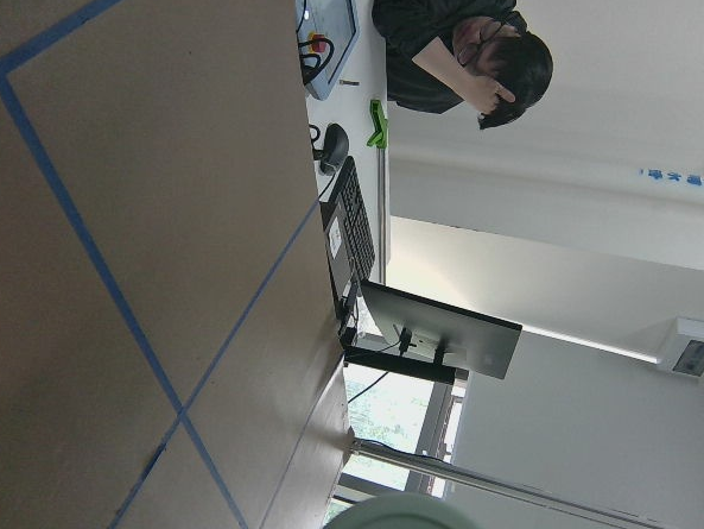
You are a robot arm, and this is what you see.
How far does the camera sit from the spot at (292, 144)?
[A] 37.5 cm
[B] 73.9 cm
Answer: [B] 73.9 cm
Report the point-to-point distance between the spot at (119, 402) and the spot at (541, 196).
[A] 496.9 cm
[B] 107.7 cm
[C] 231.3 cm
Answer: [C] 231.3 cm
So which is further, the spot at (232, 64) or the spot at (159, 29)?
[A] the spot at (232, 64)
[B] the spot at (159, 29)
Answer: [A] the spot at (232, 64)
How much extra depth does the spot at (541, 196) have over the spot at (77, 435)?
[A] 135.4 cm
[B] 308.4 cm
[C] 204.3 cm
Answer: [C] 204.3 cm
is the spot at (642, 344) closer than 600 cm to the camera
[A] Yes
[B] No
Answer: [A] Yes
